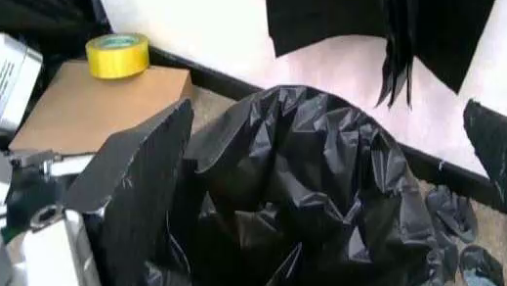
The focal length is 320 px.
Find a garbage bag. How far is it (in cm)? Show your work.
Location: (482, 269)
Edges: (463, 277), (502, 265)
Size in the image = √((502 - 463)² + (277 - 265)²) = 41 px
Physical size ≈ 6.7 cm
Distance from the camera = focal length · physical size / size in the image = 320 · 6.7 / 41 = 52.3 cm
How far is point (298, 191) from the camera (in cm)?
35.2
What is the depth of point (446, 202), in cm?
57.0
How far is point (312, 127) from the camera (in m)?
0.35
